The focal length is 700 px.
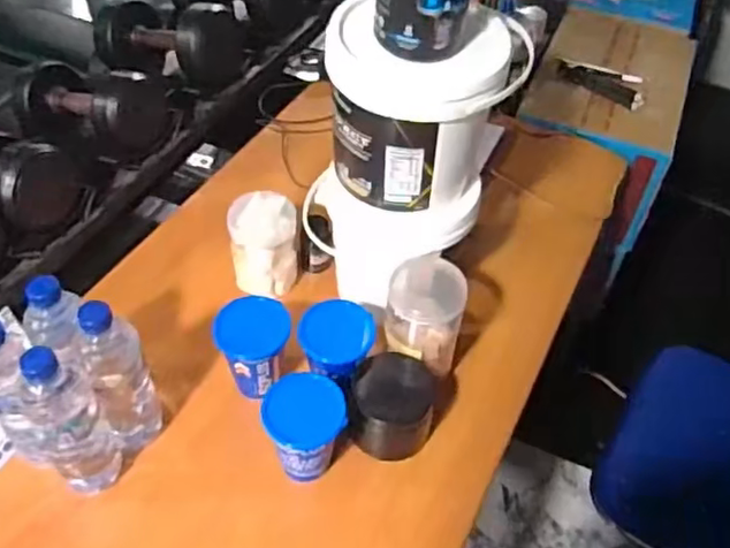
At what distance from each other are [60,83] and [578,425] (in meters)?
1.362

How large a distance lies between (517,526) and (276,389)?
3.626ft

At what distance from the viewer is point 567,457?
1.740 metres

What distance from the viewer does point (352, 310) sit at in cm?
84.1

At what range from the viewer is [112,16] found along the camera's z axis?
127.4cm

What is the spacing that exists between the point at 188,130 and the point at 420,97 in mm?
622

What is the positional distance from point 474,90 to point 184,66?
705 millimetres

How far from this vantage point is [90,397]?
0.720 metres

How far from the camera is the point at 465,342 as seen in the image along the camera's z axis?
0.978 m

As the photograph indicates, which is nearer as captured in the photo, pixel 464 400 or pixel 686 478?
pixel 464 400

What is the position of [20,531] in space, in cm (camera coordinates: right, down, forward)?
(-38.6, 28.8, 79.5)

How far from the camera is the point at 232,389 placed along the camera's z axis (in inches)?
36.09

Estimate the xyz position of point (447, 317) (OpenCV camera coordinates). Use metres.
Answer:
(0.099, 0.051, 0.844)

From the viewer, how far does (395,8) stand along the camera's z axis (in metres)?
0.659

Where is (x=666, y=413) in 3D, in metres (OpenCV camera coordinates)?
(0.531, 0.245, 1.254)

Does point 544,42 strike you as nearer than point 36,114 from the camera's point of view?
No

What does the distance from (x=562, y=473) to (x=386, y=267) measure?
108.5 cm

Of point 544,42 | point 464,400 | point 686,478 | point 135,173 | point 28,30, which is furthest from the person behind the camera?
point 28,30

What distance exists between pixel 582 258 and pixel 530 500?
80.6 cm

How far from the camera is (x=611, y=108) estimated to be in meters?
1.352

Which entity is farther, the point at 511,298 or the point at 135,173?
the point at 135,173

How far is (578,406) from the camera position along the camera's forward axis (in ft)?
5.660

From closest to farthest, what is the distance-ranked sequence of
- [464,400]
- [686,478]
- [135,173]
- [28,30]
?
[464,400] < [135,173] < [686,478] < [28,30]
